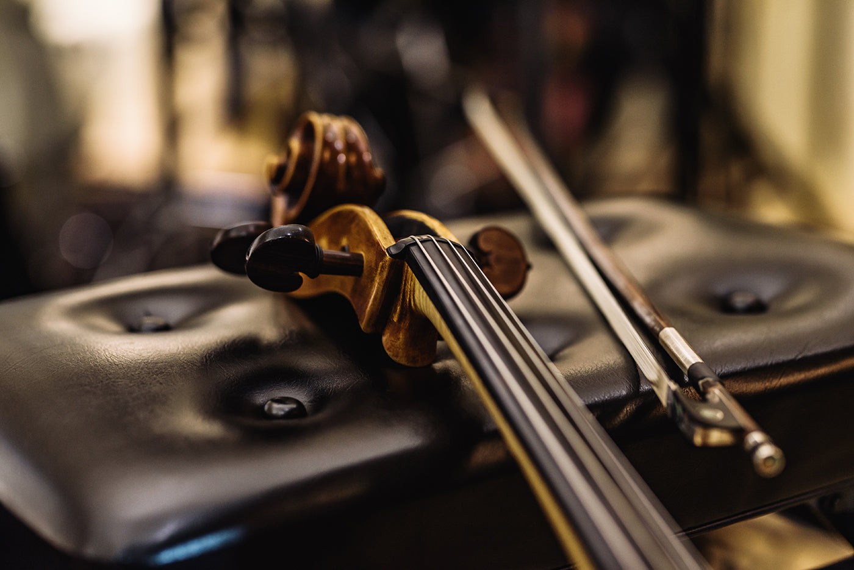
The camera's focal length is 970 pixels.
Before the grasp: does the carved scroll volute fit within a 95 millimetres grip aperture?
1. Yes 2. No
Answer: 1.
For my lab report, what is the width of the violin bow?
1. 24 millimetres 2. 11 millimetres 3. 51 millimetres 4. 110 millimetres
Answer: 1.
Checking: how far is the carved scroll volute @ column 322, row 169 from the black ebony tuning peg @ column 294, row 258?
1. 56 millimetres 2. 91 millimetres
Answer: 2.
the black ebony tuning peg @ column 294, row 258 how wide
1. 14 millimetres 2. 58 millimetres 3. 29 millimetres
Answer: 3.
